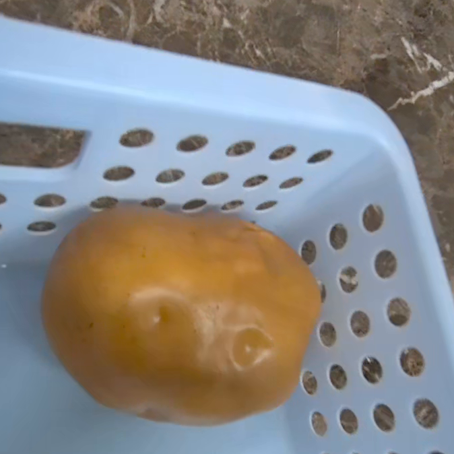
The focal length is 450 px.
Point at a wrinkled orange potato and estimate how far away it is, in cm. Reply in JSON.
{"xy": [179, 300], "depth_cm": 11.9}
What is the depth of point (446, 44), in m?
0.360
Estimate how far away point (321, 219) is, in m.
0.163
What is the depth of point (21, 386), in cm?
14.0
